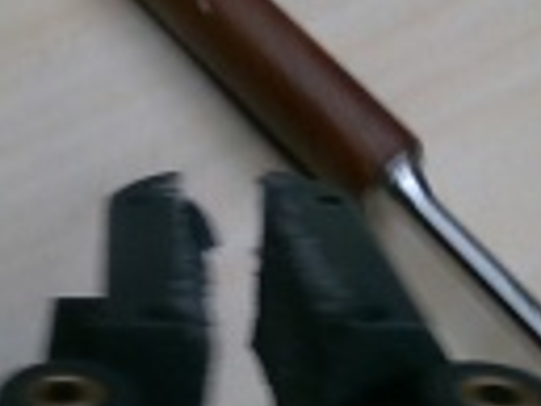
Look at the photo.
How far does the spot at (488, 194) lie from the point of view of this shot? 18 cm
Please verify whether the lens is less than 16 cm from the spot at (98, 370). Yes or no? Yes
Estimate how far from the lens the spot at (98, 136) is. 17 cm
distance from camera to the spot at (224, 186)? 17 cm
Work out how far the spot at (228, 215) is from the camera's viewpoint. 17 cm
